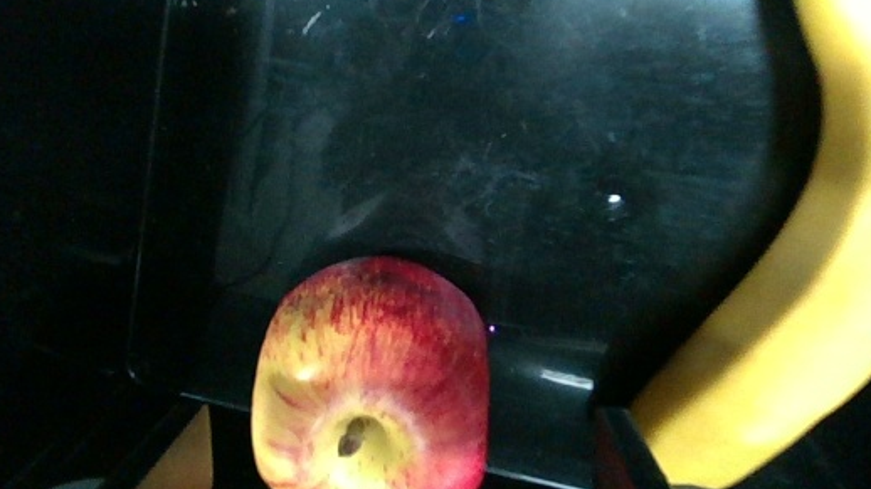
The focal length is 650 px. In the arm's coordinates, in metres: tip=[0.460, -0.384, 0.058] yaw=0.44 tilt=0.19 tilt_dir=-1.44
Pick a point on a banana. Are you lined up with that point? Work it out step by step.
Banana: pixel (858, 209)
Going straight down, the gripper lands at: (401, 443)
Error right in the picture ≈ 0.120 m
Error up in the picture ≈ 0.052 m
Picture right, in the arm's axes = (cos(yaw), sin(yaw)) = (cos(0.44), sin(0.44)) = (0.905, 0.426)
Picture up, in the arm's axes = (-sin(yaw), cos(yaw)) = (-0.426, 0.905)
Move = error right × picture right + error up × picture up = 0.120 × (0.905, 0.426) + 0.052 × (-0.426, 0.905) = (0.086, 0.098) m
New position = tip + move = (0.460, -0.384) + (0.086, 0.098) = (0.546, -0.286) m
Length of the move = √(0.086² + 0.098²) = 0.130 m
Lined up (within 0.02 m)? 0.130 ≥ 0.02, so no
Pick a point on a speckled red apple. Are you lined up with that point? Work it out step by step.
Speckled red apple: pixel (374, 397)
Going straight down, the gripper lands at: (401, 443)
Error right in the picture ≈ -0.006 m
Error up in the picture ≈ 0.014 m
Picture right, in the arm's axes = (cos(yaw), sin(yaw)) = (cos(0.44), sin(0.44)) = (0.905, 0.426)
Picture up, in the arm's axes = (-sin(yaw), cos(yaw)) = (-0.426, 0.905)
Move = error right × picture right + error up × picture up = -0.006 × (0.905, 0.426) + 0.014 × (-0.426, 0.905) = (-0.011, 0.010) m
New position = tip + move = (0.460, -0.384) + (-0.011, 0.010) = (0.449, -0.374) m
Length of the move = √((-0.011)² + 0.010²) = 0.015 m
Lined up (within 0.02 m)? 0.015 < 0.02, so yes
